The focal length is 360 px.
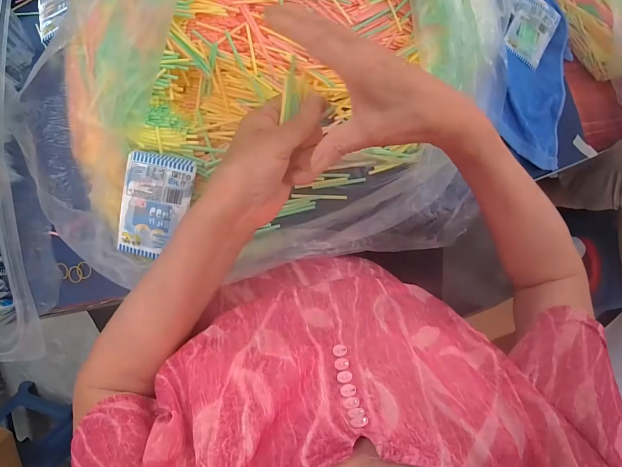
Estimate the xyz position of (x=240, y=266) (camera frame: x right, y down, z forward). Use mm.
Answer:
(-70, 33, 351)

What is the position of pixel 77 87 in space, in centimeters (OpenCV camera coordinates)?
(-24.9, -15.6, 30.0)

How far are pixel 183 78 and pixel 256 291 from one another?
0.779ft

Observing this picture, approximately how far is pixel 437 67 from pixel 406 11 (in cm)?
9.6

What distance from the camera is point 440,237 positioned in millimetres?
420

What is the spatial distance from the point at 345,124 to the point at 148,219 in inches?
8.57

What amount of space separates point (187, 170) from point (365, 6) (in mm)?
290

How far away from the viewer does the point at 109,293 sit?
0.37 metres

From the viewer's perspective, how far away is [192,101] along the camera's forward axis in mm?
363

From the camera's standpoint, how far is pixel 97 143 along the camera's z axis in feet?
1.03

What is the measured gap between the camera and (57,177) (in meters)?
0.29

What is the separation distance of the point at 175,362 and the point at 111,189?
19.7 cm

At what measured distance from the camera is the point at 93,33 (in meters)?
0.28

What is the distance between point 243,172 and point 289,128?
5.2 centimetres

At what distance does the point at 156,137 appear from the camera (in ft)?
1.11

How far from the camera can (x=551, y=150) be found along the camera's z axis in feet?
1.51

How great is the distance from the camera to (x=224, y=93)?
35.9 centimetres

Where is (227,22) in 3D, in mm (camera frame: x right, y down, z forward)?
(-88, -236, 340)
